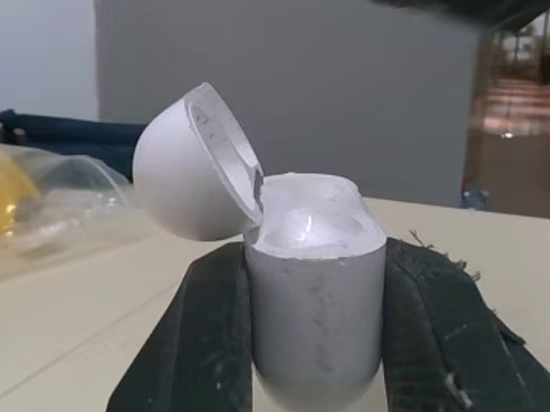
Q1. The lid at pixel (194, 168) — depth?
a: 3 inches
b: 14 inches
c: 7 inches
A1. a

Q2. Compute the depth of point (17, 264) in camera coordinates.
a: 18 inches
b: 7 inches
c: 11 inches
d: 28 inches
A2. a

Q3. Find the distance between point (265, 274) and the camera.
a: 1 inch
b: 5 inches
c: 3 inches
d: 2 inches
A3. c

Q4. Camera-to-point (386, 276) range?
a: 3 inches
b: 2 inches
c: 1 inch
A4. a

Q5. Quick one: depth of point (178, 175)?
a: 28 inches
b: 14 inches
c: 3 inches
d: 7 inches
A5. c

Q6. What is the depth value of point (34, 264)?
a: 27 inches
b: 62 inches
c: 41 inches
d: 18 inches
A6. d

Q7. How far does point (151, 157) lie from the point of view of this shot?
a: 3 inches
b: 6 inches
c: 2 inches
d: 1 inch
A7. a

